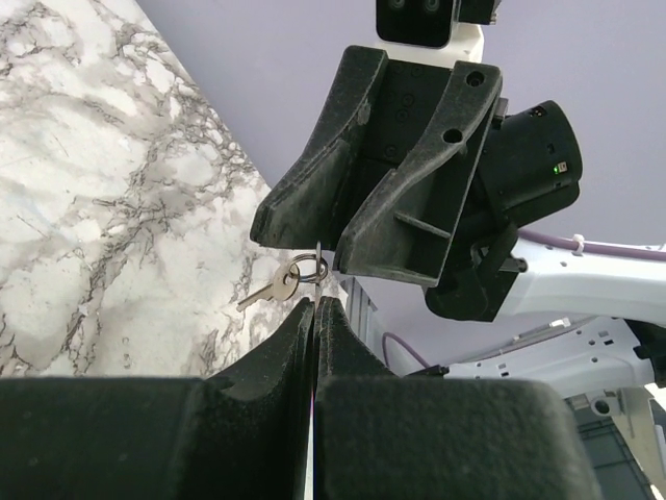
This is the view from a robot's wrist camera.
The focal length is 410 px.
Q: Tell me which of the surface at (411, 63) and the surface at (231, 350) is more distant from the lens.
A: the surface at (231, 350)
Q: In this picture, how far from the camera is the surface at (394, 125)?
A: 19.6 cm
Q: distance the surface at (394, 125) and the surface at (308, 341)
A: 13.1 cm
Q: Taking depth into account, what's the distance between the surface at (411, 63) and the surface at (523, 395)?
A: 19.8 cm
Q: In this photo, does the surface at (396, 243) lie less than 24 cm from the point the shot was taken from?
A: yes
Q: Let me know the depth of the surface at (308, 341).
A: 10.2 cm
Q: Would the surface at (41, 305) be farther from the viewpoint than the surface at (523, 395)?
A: yes
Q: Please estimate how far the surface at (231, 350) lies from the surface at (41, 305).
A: 17.6 cm
